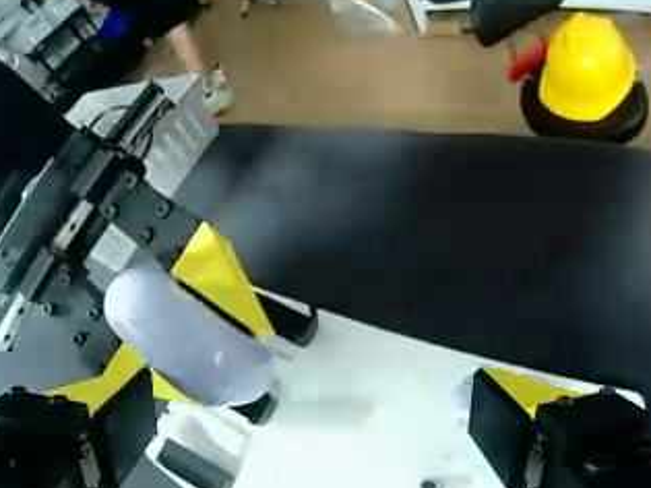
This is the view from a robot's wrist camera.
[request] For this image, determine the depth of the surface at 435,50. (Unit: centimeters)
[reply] approx. 171 centimeters
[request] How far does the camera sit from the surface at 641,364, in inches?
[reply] approx. 8 inches
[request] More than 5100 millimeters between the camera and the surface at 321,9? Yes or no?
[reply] no
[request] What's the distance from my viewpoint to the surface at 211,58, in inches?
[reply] approx. 103 inches
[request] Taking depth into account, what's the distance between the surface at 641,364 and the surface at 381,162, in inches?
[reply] approx. 10 inches
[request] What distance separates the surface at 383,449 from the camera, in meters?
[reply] approx. 0.23 meters
